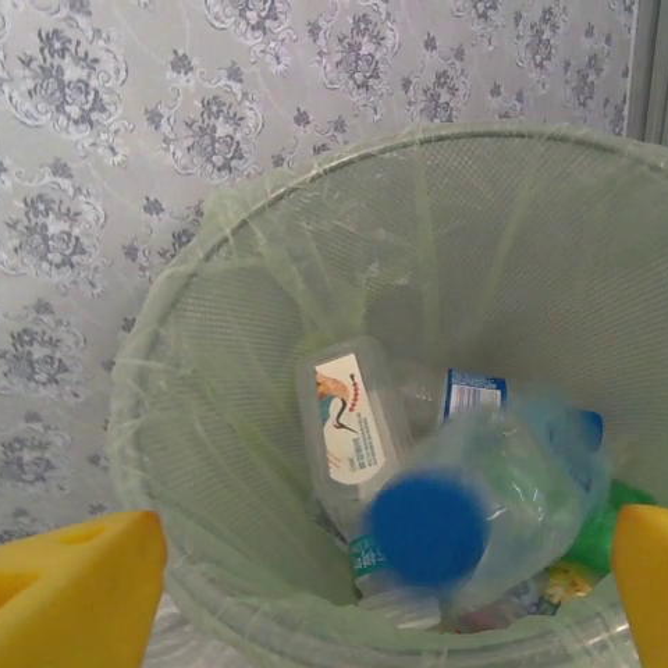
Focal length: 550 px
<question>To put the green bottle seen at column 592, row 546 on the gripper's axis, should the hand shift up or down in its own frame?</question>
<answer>Down</answer>
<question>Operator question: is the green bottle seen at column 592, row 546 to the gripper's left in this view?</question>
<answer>No</answer>
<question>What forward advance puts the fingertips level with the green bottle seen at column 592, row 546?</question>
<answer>0.16 metres</answer>
